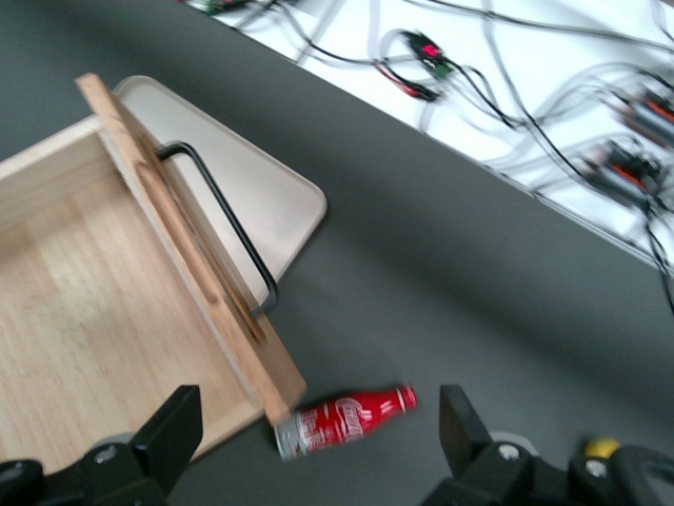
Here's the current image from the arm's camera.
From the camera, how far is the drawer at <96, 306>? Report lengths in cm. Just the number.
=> 33.4
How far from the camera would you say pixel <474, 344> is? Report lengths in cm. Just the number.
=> 58.6
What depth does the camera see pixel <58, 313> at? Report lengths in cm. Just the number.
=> 33.2
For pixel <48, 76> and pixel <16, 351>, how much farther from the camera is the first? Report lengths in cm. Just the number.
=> 32.3
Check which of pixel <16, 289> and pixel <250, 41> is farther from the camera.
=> pixel <250, 41>
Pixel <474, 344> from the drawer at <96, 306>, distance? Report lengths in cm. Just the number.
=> 47.7
